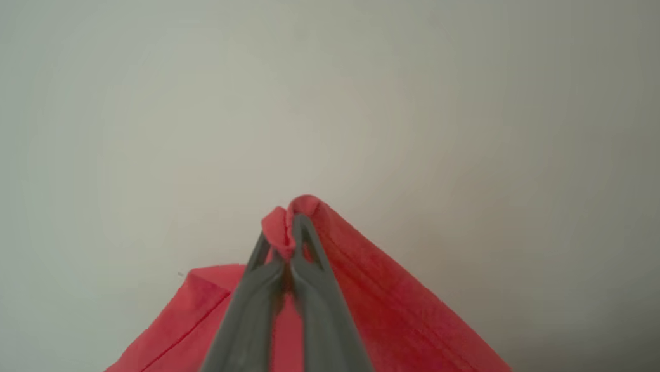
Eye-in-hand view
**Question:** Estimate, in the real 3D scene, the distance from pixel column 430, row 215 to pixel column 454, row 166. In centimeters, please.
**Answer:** Roughly 4.5 centimeters.

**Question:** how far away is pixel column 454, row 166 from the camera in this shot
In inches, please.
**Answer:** Roughly 9.9 inches.

